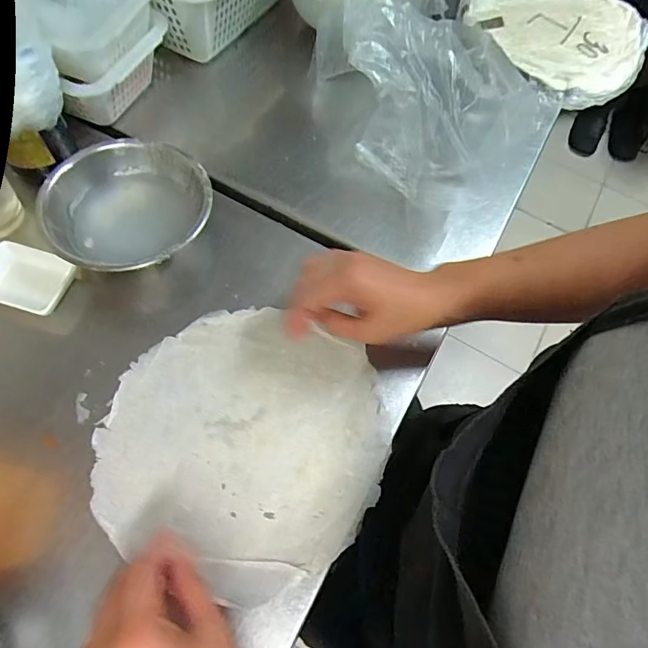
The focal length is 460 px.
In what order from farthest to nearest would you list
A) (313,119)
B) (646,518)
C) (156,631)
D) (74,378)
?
(313,119) → (74,378) → (156,631) → (646,518)

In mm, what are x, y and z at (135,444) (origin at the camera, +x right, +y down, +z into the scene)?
(-159, 101, 383)

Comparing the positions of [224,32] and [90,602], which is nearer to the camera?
[90,602]

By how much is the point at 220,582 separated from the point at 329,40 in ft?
2.000

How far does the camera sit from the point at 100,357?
418 millimetres

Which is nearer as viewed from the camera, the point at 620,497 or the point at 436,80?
the point at 620,497

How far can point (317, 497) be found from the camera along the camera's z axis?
37.9cm

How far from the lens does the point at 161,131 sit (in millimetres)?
570

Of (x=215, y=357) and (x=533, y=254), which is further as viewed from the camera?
(x=215, y=357)

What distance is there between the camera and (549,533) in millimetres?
188

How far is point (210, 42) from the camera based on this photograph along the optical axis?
57.8cm

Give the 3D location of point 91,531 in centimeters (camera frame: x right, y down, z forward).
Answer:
(-18.5, 16.5, 36.3)

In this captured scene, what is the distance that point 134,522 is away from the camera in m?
0.355

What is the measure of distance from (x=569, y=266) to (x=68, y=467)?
0.436 m

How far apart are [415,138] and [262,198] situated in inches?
7.61

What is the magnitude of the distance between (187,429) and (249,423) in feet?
0.172

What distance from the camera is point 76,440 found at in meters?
0.384

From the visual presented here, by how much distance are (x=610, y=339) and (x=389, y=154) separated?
0.379m

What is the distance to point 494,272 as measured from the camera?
36.8 cm

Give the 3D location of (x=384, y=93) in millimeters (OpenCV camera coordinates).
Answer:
(71, -271, 535)

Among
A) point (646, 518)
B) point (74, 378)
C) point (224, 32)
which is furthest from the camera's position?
point (224, 32)

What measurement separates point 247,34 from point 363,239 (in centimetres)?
40.2

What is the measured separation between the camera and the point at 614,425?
19.3cm
